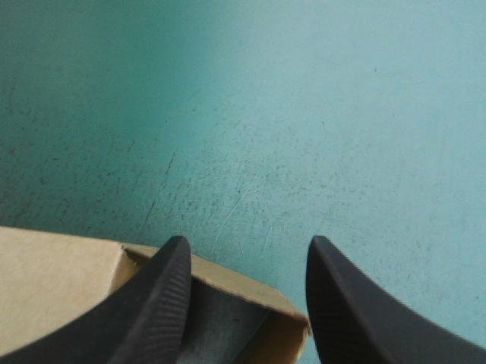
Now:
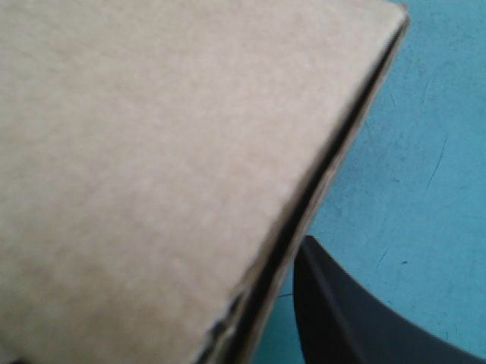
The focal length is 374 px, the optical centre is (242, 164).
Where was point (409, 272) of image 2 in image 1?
out of view
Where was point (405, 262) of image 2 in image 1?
out of view
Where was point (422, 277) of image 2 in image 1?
out of view
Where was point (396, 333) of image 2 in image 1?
on the gripper
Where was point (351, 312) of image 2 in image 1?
on the gripper
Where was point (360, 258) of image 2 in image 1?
out of view
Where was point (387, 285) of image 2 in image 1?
out of view
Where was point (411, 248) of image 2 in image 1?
out of view
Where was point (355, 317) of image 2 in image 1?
on the gripper
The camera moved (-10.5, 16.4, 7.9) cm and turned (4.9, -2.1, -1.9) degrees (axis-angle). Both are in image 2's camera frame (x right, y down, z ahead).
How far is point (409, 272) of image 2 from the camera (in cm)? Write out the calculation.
Same point in image 1: out of view, so can't triangulate
Depth by eye: about 24.3 cm
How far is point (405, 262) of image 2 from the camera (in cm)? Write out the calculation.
Same point in image 1: out of view, so can't triangulate
Depth by eye: about 24.6 cm
